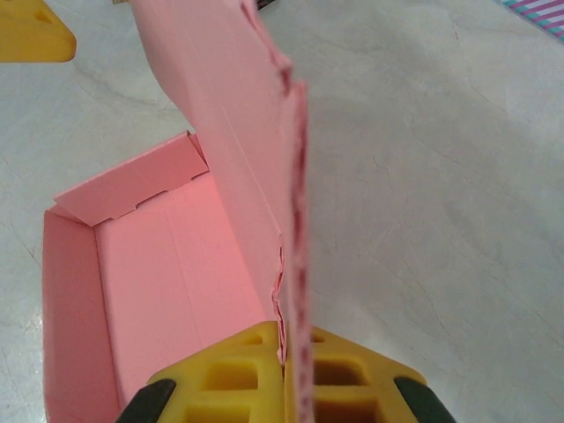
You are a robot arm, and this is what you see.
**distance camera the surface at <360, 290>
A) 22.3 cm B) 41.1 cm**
A)

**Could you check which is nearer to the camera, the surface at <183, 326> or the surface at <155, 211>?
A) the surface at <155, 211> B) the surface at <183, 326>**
B)

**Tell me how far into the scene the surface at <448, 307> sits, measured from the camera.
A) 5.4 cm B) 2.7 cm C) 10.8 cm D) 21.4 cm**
D)

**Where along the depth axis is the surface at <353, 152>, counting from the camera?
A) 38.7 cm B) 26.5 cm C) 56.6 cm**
B)

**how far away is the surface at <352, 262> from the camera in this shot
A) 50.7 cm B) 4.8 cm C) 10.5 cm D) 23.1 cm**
D)

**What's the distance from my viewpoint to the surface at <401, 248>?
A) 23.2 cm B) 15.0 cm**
A)

